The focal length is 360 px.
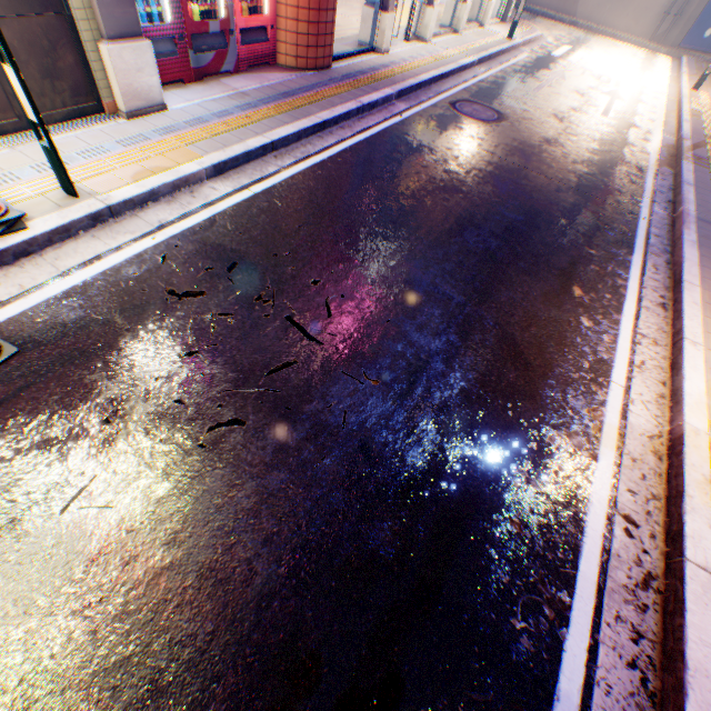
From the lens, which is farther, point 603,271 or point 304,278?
point 603,271

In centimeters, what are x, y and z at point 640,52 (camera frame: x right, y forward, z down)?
(1547, 1930, -1643)

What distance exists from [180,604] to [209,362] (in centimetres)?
181

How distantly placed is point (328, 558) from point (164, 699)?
1085 mm

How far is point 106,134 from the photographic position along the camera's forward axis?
491 centimetres

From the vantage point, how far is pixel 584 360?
13.1 ft

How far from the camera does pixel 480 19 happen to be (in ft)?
47.7

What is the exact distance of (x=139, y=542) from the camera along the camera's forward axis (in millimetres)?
2307

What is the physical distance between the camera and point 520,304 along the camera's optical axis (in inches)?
174

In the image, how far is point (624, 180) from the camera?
753 cm

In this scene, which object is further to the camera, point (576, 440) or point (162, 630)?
point (576, 440)

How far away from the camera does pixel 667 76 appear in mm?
16156

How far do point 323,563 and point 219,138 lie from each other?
230 inches

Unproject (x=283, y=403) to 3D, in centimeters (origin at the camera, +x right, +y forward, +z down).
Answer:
(-62, 308, 42)

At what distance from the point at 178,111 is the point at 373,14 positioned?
22.7 ft

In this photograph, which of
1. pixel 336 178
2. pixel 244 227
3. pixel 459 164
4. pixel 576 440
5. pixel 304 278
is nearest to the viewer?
pixel 576 440

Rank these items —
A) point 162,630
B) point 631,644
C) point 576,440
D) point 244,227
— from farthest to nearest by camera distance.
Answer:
point 244,227 > point 576,440 > point 631,644 > point 162,630

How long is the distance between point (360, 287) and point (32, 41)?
15.8 feet

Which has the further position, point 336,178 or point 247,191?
point 336,178

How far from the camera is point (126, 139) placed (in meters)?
4.92

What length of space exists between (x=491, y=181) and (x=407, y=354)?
4.65 metres

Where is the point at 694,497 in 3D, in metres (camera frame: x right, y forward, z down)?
(2.79, 2.92, 1.16)

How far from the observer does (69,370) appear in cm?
295
